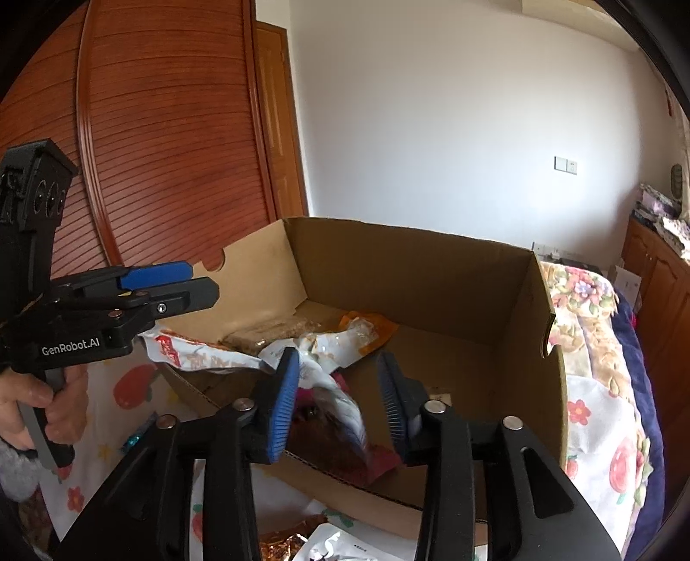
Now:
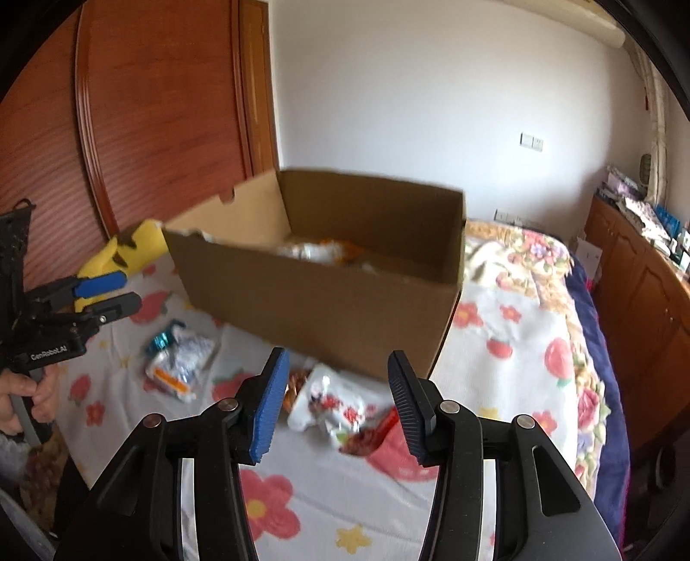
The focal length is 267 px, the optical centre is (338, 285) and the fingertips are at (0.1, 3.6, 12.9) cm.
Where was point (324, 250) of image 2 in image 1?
[344, 338]
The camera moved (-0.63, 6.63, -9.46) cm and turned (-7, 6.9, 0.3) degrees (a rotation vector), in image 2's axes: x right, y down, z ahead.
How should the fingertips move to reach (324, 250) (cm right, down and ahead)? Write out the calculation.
Same point in image 1: (344, 338)
Lens distortion: small
Without the rotation = (344, 338) rotated by (7, -6.9, -0.3) degrees = (312, 305)
Shift in y = 305 - 250 = 55 px
Pixels from centre = 305 - 285 = 20 px
Depth = (focal length × move down - pixels from centre × move ahead) / shift = (267 × 6.63 - 20 × (-9.46)) / 55 = (1770.21 - (-189.2)) / 55 = 1959.41 / 55 = 35.6 cm
Right of the camera = (x - centre x) × depth / focal length = (324 - 338) × 35.6 / 267 = -1.9 cm
Down from the camera = (y - centre y) × depth / focal length = (250 - 285) × 35.6 / 267 = -4.7 cm
From the fingertips = (right, down, depth) - fingertips = (-1.9, -4.7, 35.6) - (0.1, 3.6, 12.9) = (-2.0, -8.3, 22.7) cm
Between the fingers? no
